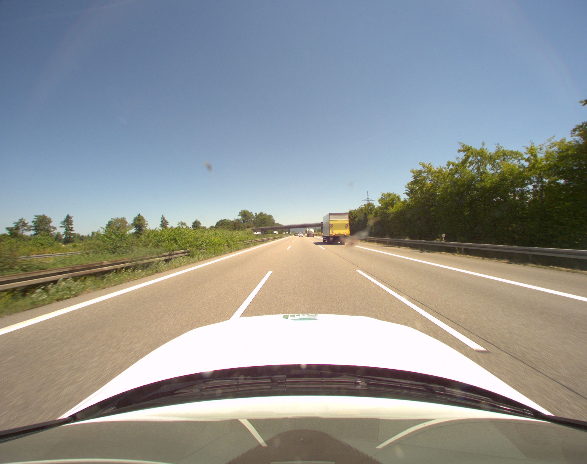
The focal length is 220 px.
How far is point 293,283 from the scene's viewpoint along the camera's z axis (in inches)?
260

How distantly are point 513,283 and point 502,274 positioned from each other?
1.70 meters

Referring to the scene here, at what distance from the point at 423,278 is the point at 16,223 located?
110m

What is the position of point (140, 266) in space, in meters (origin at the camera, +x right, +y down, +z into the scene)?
(-6.42, 1.42, 8.98)

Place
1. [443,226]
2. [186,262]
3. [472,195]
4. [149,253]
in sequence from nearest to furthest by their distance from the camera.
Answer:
[149,253]
[186,262]
[472,195]
[443,226]

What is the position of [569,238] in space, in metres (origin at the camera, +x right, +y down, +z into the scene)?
(12.94, 0.36, 10.46)

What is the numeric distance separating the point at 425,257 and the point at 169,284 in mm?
12465

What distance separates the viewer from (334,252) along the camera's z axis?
16258mm

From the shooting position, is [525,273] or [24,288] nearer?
[24,288]

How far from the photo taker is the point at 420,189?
2227 centimetres

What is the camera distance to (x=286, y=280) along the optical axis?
23.1 ft

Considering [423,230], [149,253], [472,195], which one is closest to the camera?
[149,253]

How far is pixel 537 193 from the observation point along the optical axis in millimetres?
12103

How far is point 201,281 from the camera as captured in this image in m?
7.14

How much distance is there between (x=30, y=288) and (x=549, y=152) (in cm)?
2044

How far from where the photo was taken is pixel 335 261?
37.5 feet

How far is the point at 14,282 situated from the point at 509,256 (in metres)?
20.1

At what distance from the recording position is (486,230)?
1524 centimetres

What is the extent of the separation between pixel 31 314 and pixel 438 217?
80.4 ft

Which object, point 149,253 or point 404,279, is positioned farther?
point 149,253

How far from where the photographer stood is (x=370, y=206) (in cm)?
4207

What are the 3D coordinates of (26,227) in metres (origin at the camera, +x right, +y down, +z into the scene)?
(-86.28, -0.88, 69.97)

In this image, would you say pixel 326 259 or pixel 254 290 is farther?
pixel 326 259
